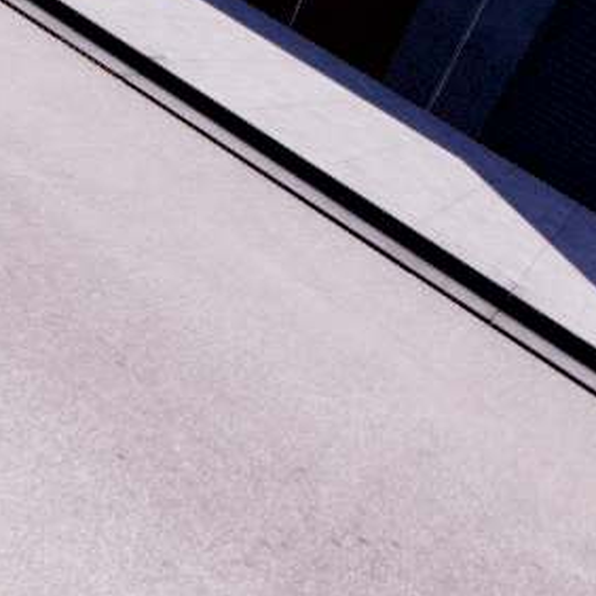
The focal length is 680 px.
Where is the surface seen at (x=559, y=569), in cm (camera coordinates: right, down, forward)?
(171, 177, 423)

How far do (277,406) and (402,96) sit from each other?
29.9ft

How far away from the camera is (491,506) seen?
4.49m

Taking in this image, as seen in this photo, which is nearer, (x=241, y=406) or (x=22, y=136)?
(x=241, y=406)

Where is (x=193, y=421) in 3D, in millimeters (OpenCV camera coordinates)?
(-606, 745, 4088)

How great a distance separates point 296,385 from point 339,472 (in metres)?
0.76

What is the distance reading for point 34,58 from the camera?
24.9ft

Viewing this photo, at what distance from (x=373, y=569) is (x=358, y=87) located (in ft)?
30.3

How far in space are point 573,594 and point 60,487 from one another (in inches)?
123

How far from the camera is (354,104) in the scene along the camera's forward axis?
1042 cm

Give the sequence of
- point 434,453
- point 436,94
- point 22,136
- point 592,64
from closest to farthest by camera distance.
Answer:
point 434,453 < point 22,136 < point 592,64 < point 436,94

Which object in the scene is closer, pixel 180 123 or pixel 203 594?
pixel 203 594

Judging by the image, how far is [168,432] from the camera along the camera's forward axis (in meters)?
3.94

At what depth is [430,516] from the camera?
4180mm

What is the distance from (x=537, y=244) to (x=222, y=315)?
5153 mm

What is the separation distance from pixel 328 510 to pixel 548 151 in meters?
9.74

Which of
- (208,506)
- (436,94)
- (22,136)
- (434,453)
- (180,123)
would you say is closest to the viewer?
(208,506)

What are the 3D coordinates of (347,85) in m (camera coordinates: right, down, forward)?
(0.87, -3.49, 11.23)

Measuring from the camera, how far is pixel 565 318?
6.89 meters

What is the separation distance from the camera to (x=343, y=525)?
3863 mm

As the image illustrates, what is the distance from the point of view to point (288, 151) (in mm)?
7695

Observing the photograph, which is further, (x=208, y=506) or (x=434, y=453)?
(x=434, y=453)

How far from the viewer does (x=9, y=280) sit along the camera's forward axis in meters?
4.50
